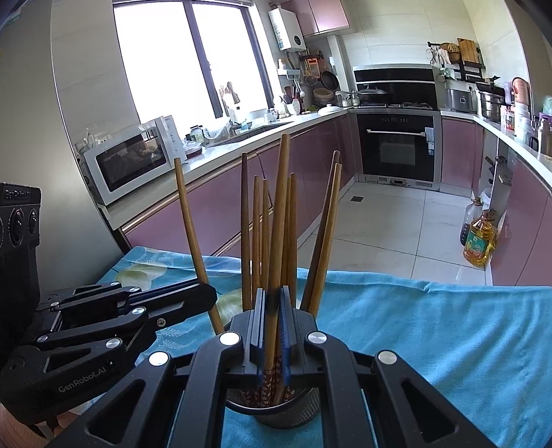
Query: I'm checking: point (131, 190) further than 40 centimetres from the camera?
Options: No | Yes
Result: Yes
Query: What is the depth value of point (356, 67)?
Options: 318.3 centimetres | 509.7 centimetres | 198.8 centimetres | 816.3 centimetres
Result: 198.8 centimetres
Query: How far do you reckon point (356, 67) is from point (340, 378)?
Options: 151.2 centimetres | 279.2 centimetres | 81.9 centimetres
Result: 279.2 centimetres
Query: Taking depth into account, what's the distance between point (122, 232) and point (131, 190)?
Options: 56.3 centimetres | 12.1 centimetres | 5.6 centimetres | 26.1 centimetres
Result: 26.1 centimetres
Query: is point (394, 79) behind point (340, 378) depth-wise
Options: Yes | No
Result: Yes
